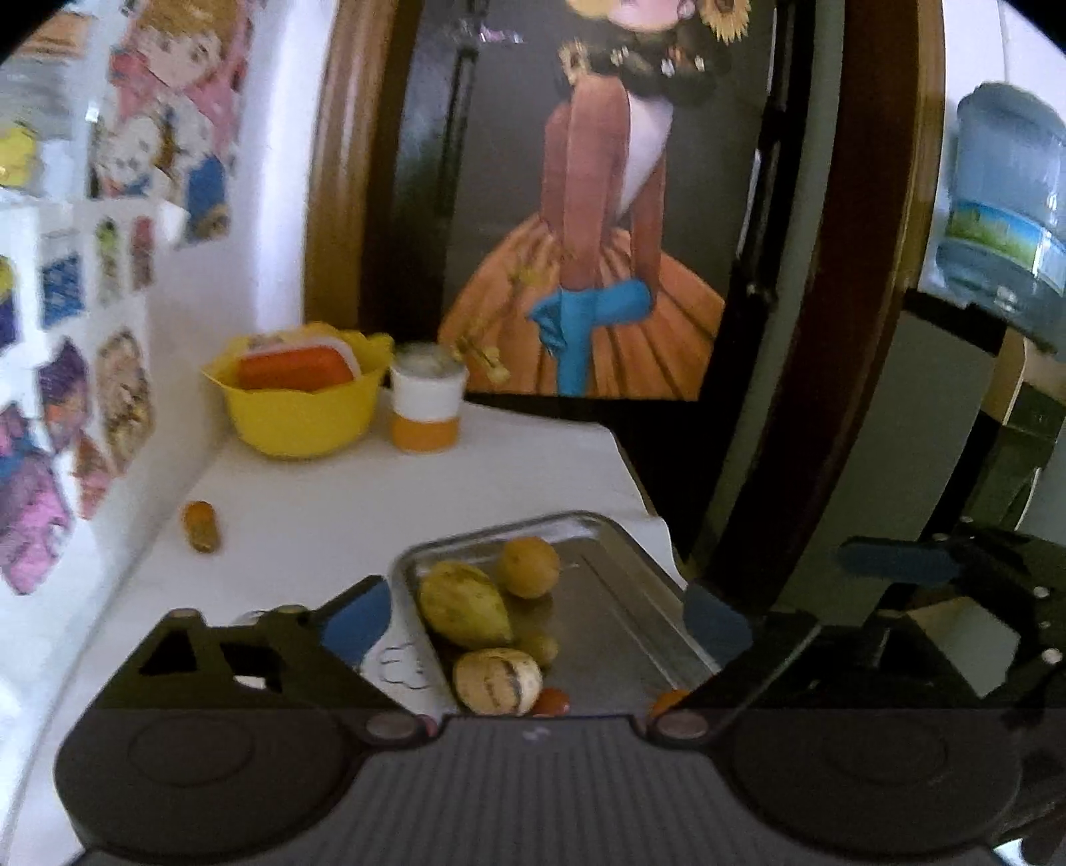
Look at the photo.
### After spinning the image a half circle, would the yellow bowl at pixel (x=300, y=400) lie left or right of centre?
Right

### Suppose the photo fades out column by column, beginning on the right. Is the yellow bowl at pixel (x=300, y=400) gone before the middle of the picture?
No

